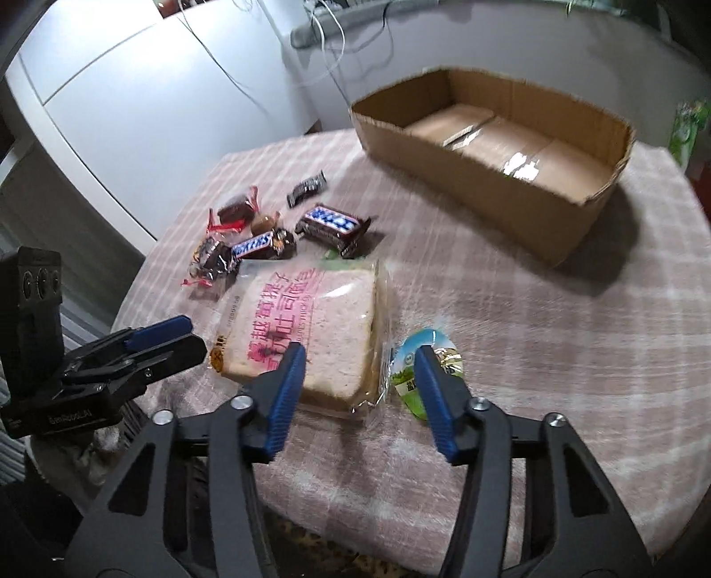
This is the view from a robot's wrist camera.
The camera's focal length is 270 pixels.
[request] How far away from the viewer does point (x=144, y=192) sit? Tell me briefly.
[reply] Somewhere near 379 millimetres.
[request] point (x=560, y=263) further from lens than point (x=525, y=156)
[reply] Nope.
[request] How far away does point (x=306, y=494) sit from the point where this was shot? Tell me briefly.
[reply] I'd estimate 125 millimetres.
[request] Which would the camera see as farther away: point (x=521, y=99) or point (x=435, y=280)? Tell me briefly.
[reply] That would be point (x=521, y=99).
